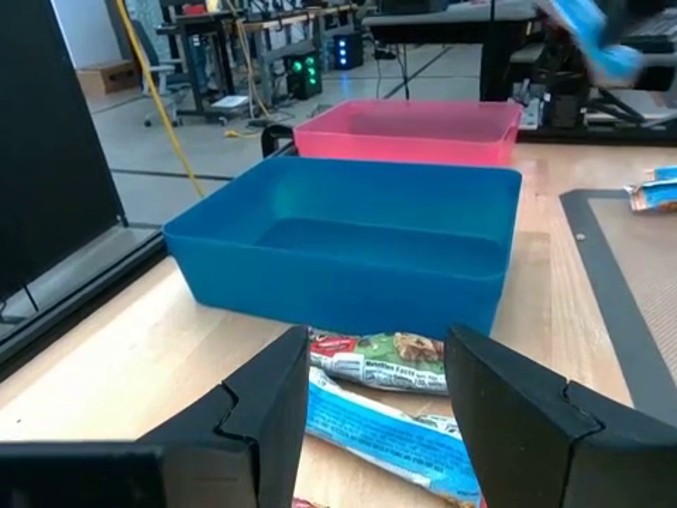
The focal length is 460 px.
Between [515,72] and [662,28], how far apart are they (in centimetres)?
27.2

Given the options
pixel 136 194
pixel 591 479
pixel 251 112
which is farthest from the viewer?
pixel 251 112

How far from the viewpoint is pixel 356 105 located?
719 millimetres

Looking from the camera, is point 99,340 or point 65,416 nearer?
point 65,416

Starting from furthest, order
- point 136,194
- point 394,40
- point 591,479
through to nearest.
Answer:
point 136,194 > point 394,40 > point 591,479

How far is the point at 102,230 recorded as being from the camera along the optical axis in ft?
7.878

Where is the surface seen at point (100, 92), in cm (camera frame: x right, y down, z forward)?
(-235.4, -159.9, 446.7)

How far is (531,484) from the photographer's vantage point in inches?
2.72

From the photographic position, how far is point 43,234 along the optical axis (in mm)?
2060

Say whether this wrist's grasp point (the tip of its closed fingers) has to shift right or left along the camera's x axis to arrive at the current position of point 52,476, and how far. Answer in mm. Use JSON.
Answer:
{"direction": "left", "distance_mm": 31}

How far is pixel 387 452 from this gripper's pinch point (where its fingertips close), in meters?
0.144

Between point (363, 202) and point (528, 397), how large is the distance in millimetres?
413

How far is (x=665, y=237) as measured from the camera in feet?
1.359

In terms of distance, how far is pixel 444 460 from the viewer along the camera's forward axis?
0.717 ft

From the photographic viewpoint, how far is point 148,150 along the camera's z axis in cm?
361.9

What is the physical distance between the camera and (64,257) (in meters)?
2.187

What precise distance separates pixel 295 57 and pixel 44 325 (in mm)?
4214

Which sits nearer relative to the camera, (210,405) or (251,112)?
(210,405)

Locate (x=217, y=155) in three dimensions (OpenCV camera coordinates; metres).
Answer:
(-0.845, -0.686, 3.189)

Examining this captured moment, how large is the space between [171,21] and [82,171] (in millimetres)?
2154

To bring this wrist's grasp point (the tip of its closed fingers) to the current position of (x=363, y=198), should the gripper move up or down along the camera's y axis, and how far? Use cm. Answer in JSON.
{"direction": "up", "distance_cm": 7.8}

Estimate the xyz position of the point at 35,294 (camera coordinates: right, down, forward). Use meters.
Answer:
(-1.346, 0.179, 1.990)

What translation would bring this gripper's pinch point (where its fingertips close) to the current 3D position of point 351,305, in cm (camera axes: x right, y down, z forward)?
(0.1, 1.5, 20.3)

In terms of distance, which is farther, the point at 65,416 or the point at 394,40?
the point at 394,40

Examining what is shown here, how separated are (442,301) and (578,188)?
0.331 meters

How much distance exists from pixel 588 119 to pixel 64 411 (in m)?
0.724

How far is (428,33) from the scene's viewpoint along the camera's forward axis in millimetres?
1163
